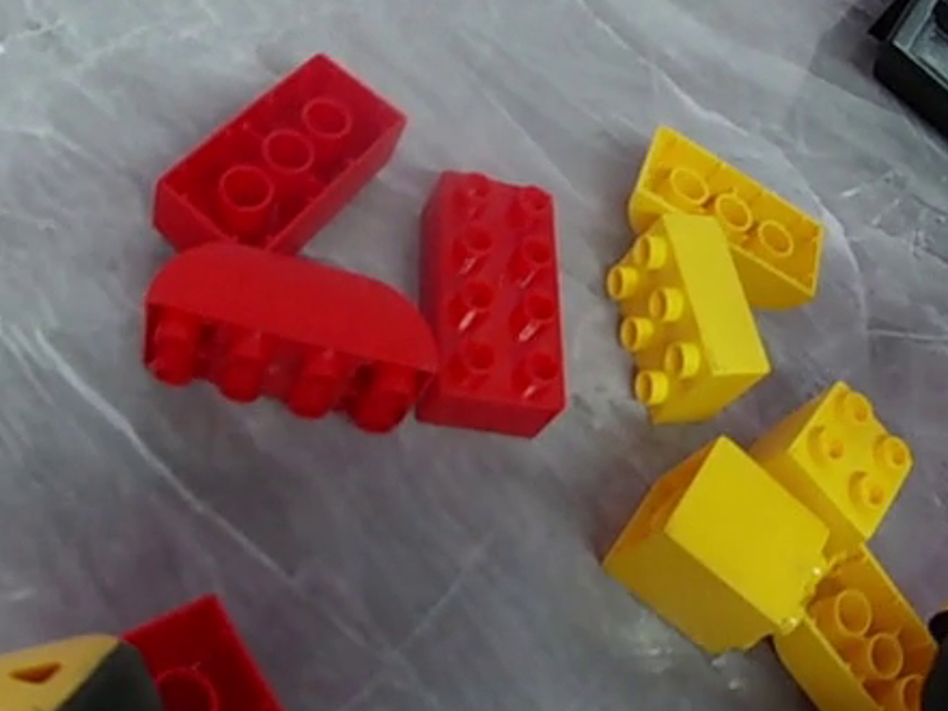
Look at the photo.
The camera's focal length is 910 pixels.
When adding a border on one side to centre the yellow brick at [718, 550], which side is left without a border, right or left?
left
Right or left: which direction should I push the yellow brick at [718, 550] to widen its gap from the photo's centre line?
right
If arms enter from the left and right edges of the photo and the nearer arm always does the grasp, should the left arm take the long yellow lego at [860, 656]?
no
